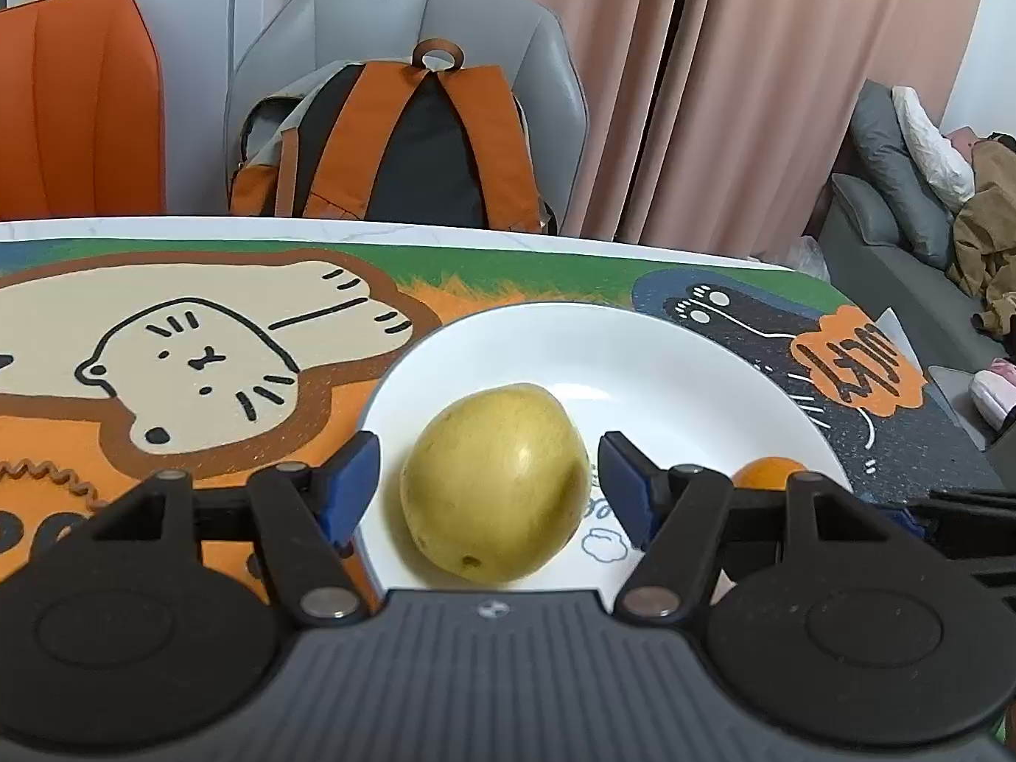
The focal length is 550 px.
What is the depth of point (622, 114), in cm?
143.1
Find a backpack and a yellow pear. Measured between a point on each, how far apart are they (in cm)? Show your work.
Backpack: pixel (387, 141), depth ≈ 58.3 cm
Yellow pear: pixel (494, 483), depth ≈ 15.0 cm
Offset across the image ≈ 26.5 cm
Depth offset = 58.3 − 15.0 = 43.3 cm
Total distance = √(offset across the image² + depth offset²) = √(26.5² + 43.3²) = 50.8 cm
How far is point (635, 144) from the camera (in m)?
1.466
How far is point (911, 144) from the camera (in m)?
1.510
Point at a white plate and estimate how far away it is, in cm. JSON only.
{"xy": [633, 373], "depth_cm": 26.2}
